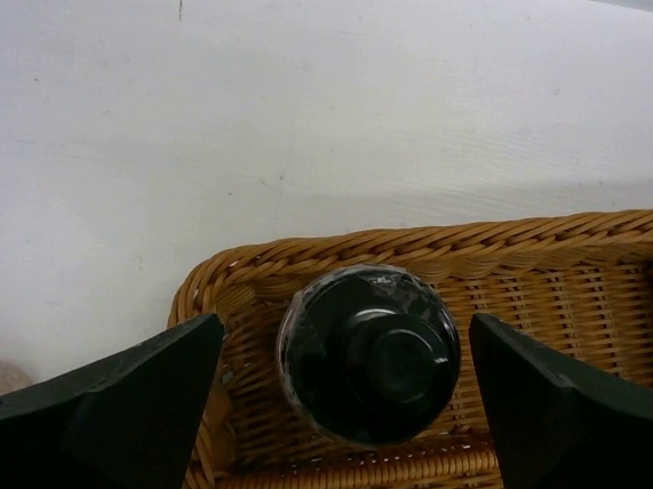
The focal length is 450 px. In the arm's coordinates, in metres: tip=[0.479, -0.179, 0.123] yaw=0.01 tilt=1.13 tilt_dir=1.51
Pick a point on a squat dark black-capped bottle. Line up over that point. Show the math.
Squat dark black-capped bottle: at (368, 351)
Going straight down, the gripper lands at: (343, 324)
Error right in the picture: about 0.005 m
Error up in the picture: about -0.011 m
Picture right, in the arm's axes = (cos(yaw), sin(yaw)) = (cos(0.01), sin(0.01)) = (1.000, 0.010)
Picture up, in the arm's axes = (-sin(yaw), cos(yaw)) = (-0.010, 1.000)
Move = error right * picture right + error up * picture up = 0.005 * (1.000, 0.010) + (-0.011) * (-0.010, 1.000) = (0.005, -0.011) m
Target = tip + move = (0.479, -0.179) + (0.005, -0.011) = (0.484, -0.190) m
Length of the move = sqrt(0.005^2 + (-0.011)^2) = 0.012 m
Lined up already (within 0.02 m)? 0.012 < 0.02, so yes
